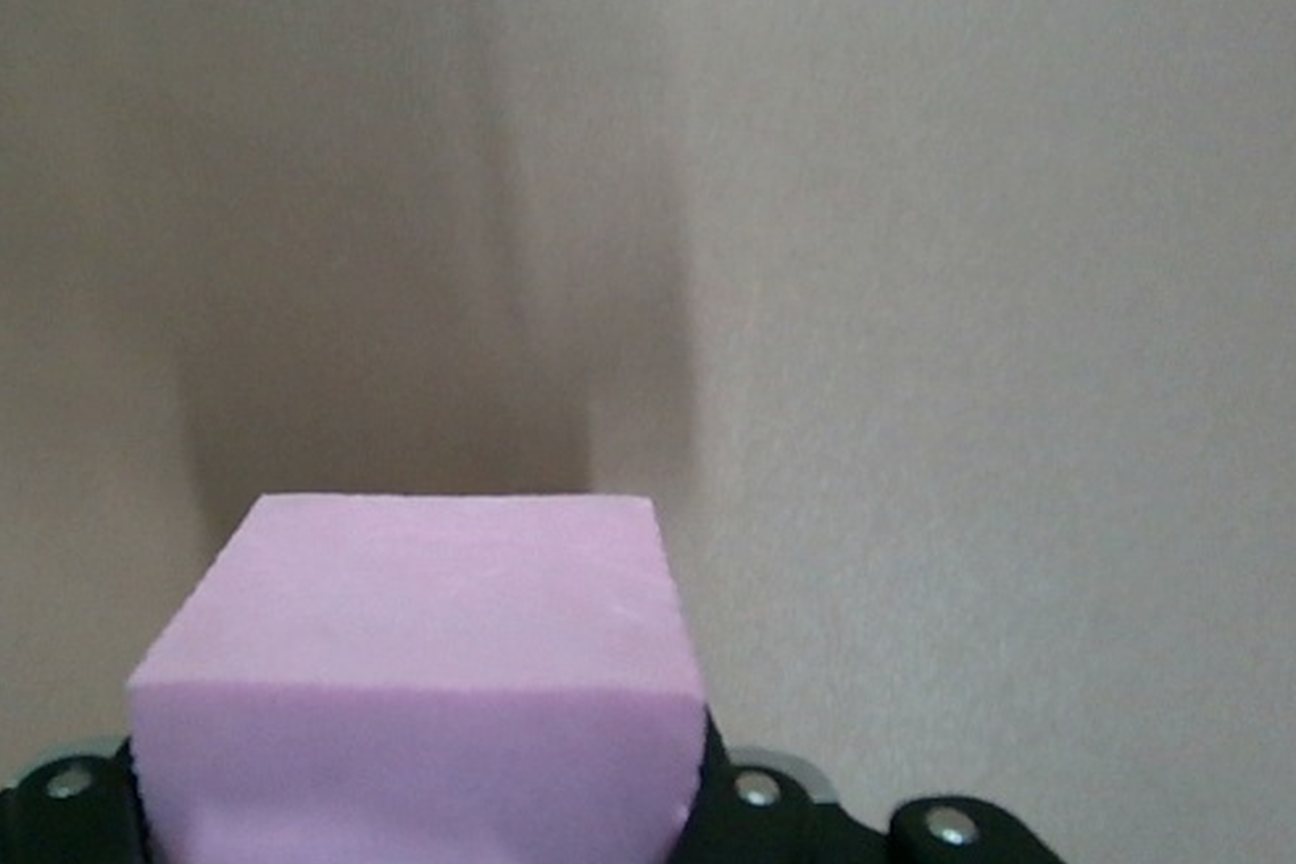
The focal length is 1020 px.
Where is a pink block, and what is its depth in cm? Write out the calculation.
Location: (422, 712)
Opposite edges: (133, 725), (702, 725)
Size in the image = 702 - 133 = 569 px
Actual size ~ 6.1 cm
Distance from the camera = focal length * actual size / size in the image = 1020 * 6.1 / 569 = 10.9 cm
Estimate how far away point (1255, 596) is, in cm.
18.4
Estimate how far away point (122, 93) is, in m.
0.20
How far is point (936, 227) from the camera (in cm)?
18.4
